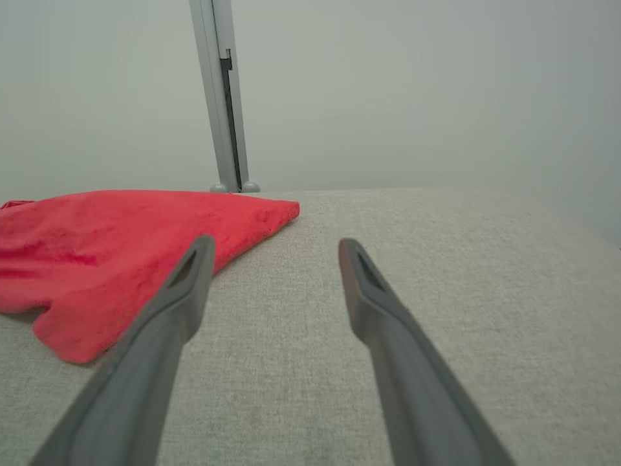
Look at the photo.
### The garment @ (x=81, y=246) and the spot at (x=217, y=415): distance? Measure in inches.
7.2

### The spot at (x=168, y=156) and the spot at (x=254, y=362): distance? Measure in inches.
23.0

### The spot at (x=608, y=435) and the spot at (x=468, y=213): distance? Measure in inches.
8.8

### The spot at (x=511, y=268) and the spot at (x=152, y=404): distance? Measure in inches.
11.2

### Tell me how far into the scene the garment @ (x=81, y=246) sits, measured from the camera. Measure in inches.
9.6

### Estimate how far from the lens the spot at (x=168, y=156) is. Measure in inches.
25.4

